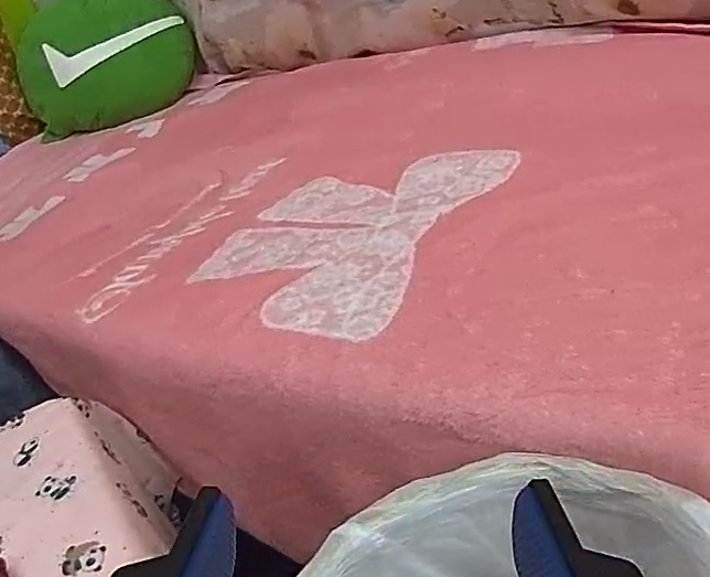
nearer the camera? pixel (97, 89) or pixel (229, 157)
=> pixel (229, 157)
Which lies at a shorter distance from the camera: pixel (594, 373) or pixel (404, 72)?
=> pixel (594, 373)
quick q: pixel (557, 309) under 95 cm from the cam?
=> yes
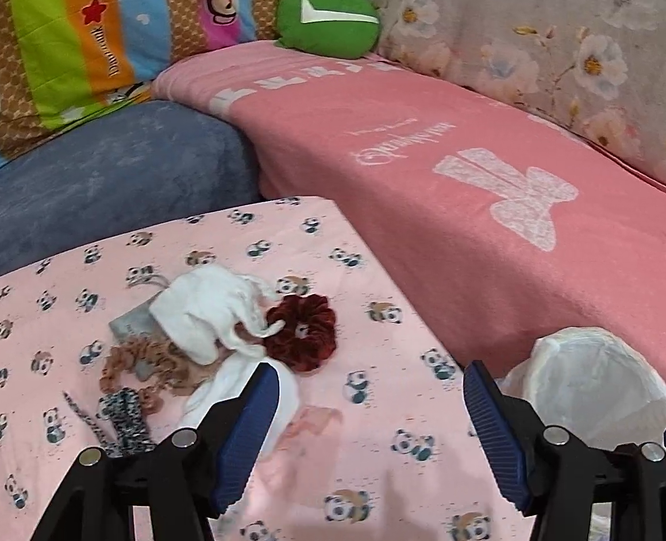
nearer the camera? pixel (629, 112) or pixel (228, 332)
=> pixel (228, 332)
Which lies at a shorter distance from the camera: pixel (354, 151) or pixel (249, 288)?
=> pixel (249, 288)
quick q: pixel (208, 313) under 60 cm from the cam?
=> yes
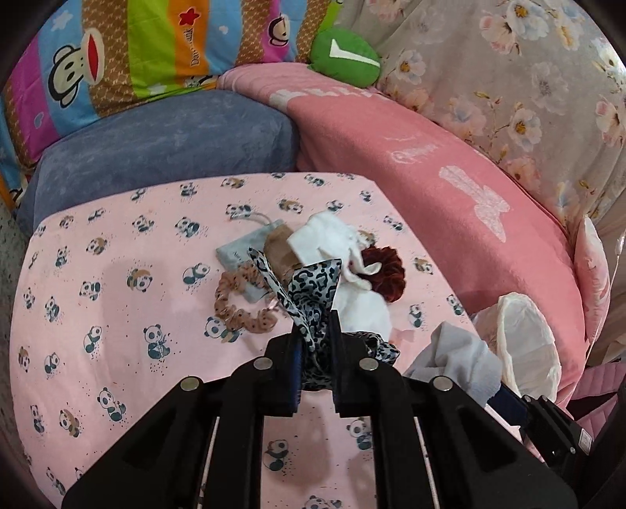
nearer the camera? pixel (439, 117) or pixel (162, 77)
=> pixel (162, 77)
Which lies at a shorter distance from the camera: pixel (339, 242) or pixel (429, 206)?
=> pixel (339, 242)
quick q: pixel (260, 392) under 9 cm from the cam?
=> yes
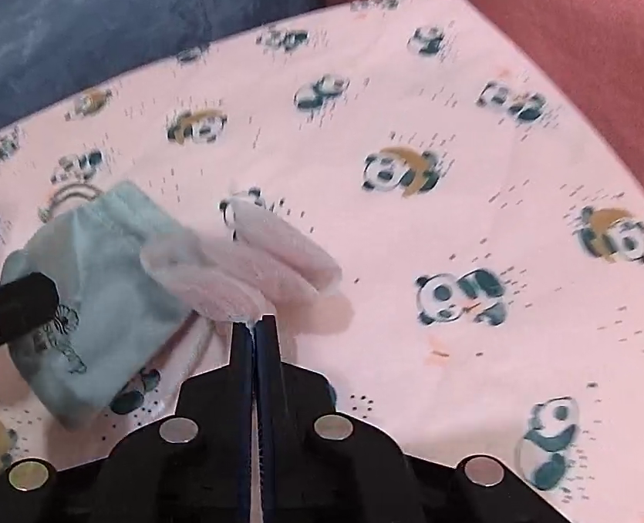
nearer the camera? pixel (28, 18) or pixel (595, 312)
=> pixel (595, 312)
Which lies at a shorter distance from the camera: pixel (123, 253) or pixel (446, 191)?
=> pixel (123, 253)
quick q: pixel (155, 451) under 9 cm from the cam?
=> yes
